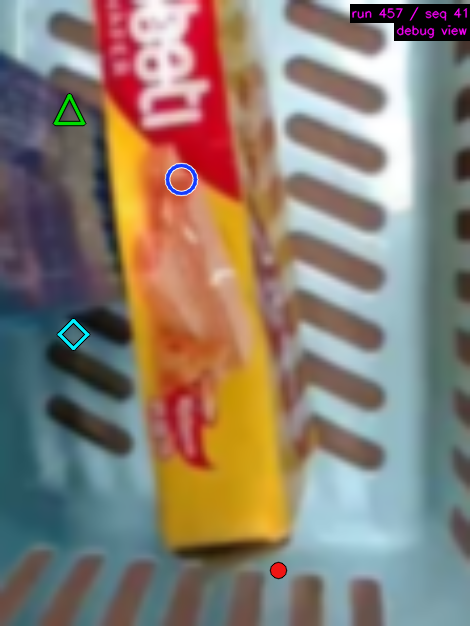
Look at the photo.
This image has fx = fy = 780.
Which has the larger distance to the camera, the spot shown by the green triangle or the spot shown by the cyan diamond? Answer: The spot shown by the cyan diamond.
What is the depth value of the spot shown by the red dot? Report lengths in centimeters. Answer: 28.7 cm.
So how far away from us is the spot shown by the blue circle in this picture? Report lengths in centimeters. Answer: 20.2 cm.
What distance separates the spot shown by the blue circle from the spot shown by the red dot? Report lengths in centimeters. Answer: 15.4 cm.
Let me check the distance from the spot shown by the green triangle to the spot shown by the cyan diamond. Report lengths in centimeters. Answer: 13.9 cm.
